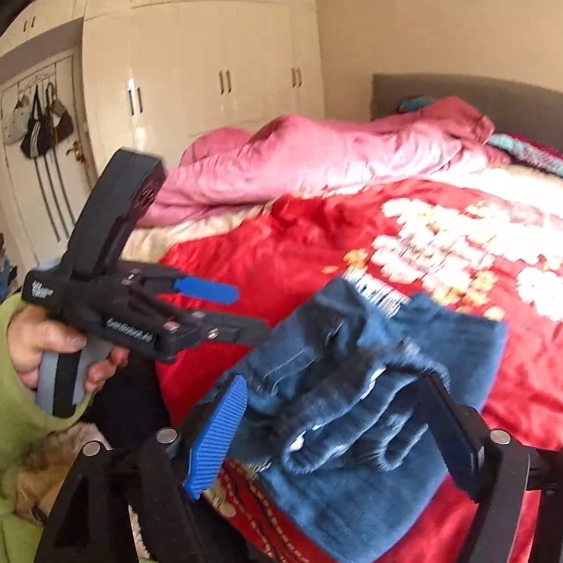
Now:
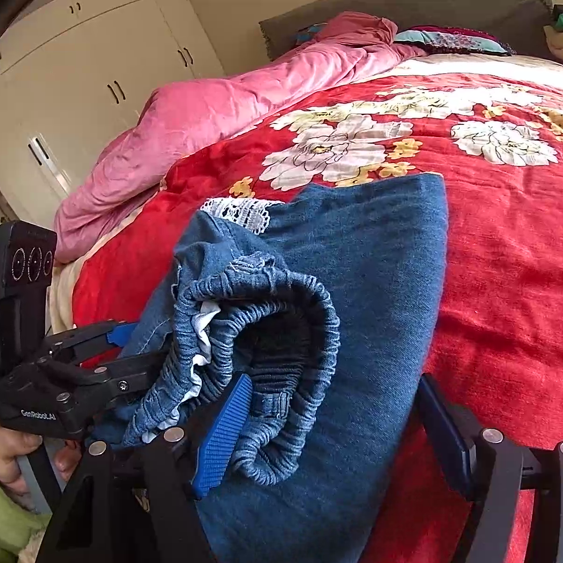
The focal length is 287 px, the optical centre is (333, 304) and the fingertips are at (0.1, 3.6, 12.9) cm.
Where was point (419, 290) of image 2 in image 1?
[480, 389]
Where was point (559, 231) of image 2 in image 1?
[562, 374]
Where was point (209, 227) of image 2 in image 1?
[361, 300]
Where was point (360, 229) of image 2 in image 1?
[454, 342]
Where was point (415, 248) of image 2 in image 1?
[483, 365]
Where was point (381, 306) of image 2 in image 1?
[458, 391]
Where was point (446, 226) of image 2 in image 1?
[501, 356]
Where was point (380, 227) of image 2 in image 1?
[466, 346]
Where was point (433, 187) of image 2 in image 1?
[502, 331]
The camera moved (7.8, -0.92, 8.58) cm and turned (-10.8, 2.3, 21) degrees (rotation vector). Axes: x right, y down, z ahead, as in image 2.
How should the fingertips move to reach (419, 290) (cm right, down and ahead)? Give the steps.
Match in image 1: (480, 389)
Lens distortion: too large to triangulate
Depth by eye ≈ 11.6 cm
Right of the camera = (x - centre x) * depth / focal length = (419 - 333) * 11.6 / 287 = 3.5 cm
Down from the camera = (y - centre y) * depth / focal length = (290 - 304) * 11.6 / 287 = -0.6 cm
From the fingertips = (right, down, depth) - fingertips = (3.5, -0.6, 11.6) - (0.1, 3.6, 12.9) = (3.4, -4.2, -1.3) cm
Is that point where the fingertips would close? no
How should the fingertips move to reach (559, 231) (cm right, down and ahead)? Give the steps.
Match in image 1: (562, 374)
Lens distortion: too large to triangulate
Depth by eye ≈ 12.8 cm
Right of the camera ≈ 13.6 cm
Down from the camera ≈ -4.4 cm
From the fingertips = (right, down, depth) - fingertips = (13.6, -4.4, 12.8) - (0.1, 3.6, 12.9) = (13.5, -8.0, -0.1) cm
Is that point where the fingertips would close? no
